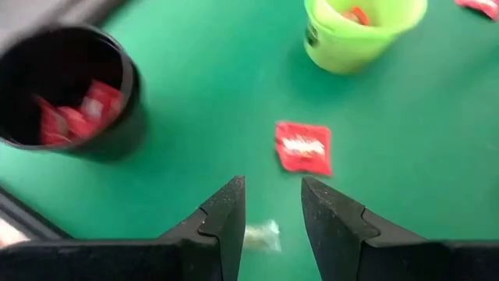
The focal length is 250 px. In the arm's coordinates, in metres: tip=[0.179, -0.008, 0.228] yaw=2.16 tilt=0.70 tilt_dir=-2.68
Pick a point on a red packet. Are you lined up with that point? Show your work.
Red packet: pixel (302, 140)
Spot straight below the gripper: (241, 218)
Offset right in the picture ≈ 0.085 m
Offset up in the picture ≈ 0.107 m
Picture right, in the arm's axes = (cos(yaw), sin(yaw)) = (cos(2.16), sin(2.16)) = (-0.556, 0.831)
Picture up, in the arm's axes = (-sin(yaw), cos(yaw)) = (-0.831, -0.556)
Move = offset right × picture right + offset up × picture up = 0.085 × (-0.556, 0.831) + 0.107 × (-0.831, -0.556) = (-0.136, 0.011) m
Goal = tip + move = (0.179, -0.008) + (-0.136, 0.011) = (0.043, 0.003) m
Length of the move = √((-0.136)² + 0.011²) = 0.136 m
Lined up (within 0.02 m)? 0.136 ≥ 0.02, so no
